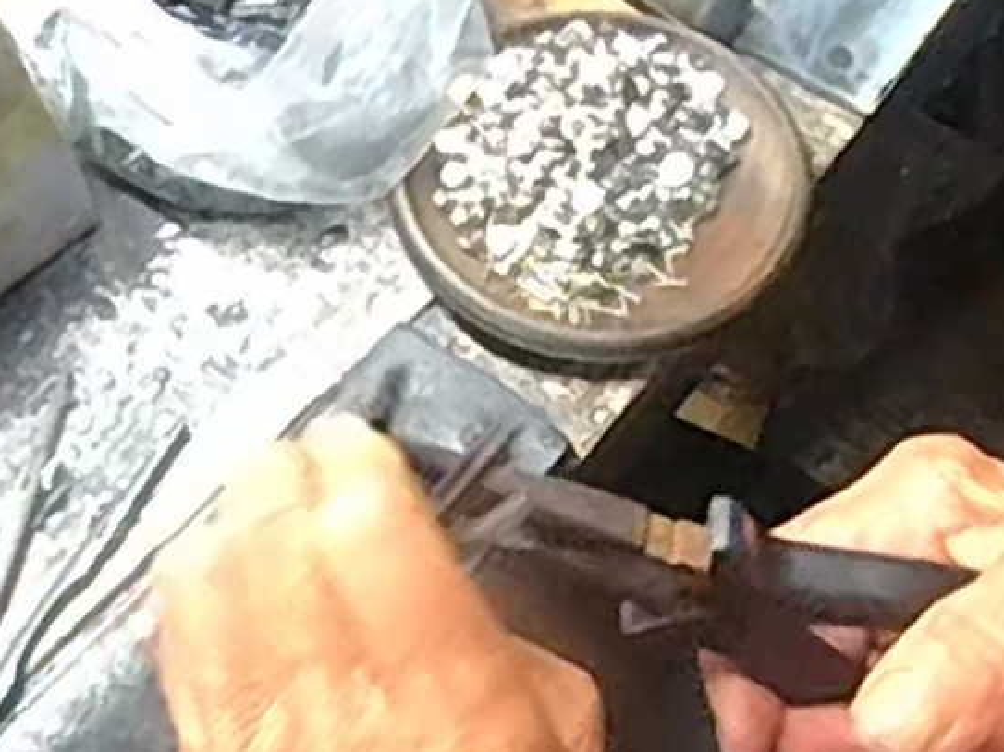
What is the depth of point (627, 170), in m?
0.397
